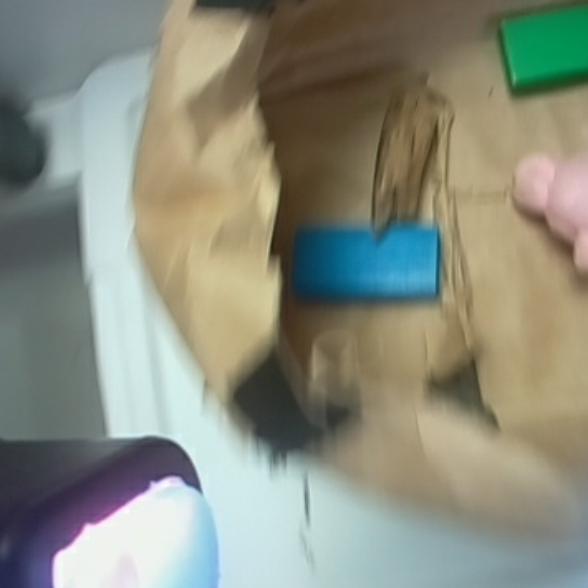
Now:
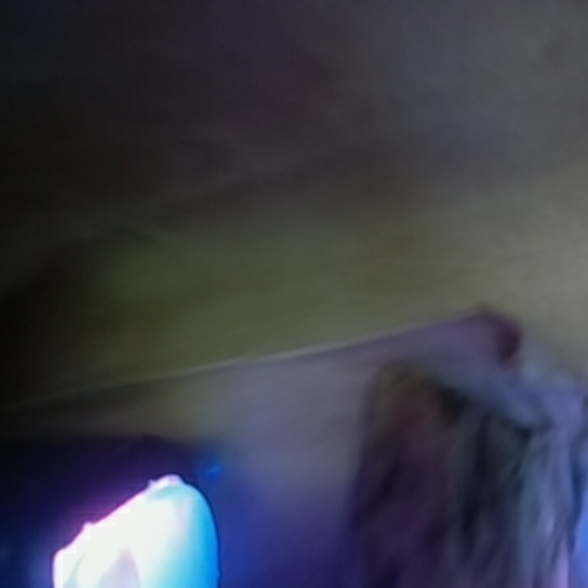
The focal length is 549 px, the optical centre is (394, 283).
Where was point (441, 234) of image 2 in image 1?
[414, 64]
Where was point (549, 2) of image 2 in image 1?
[446, 2]
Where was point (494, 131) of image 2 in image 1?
[431, 36]
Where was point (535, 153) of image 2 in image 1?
[442, 44]
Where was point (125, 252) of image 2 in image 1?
[329, 56]
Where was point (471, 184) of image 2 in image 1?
[423, 51]
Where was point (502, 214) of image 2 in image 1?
[432, 60]
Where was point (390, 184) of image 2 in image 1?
[401, 48]
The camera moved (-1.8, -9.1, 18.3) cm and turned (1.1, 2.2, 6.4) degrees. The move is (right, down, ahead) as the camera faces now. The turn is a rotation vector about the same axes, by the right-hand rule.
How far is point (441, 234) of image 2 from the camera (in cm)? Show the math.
In image 1: (414, 64)
Lens distortion: small
Corrected for the turn = (414, 64) rotated by (-1.1, -2.2, -6.4) degrees = (369, 76)
Shift in y = 76 - 234 = -158 px
Pixels from centre = 76 - 283 = -207 px
Depth = (focal length × move down - pixels from centre × move ahead) / shift = (549 × (-9.1) - (-207) × 18.3) / (-158) = (-4995.9 - (-3788.1)) / (-158) = -1207.8 / (-158) = 7.6 cm
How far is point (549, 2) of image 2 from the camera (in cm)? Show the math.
In image 1: (446, 2)
Lens distortion: too large to triangulate
Depth ≈ 6.2 cm
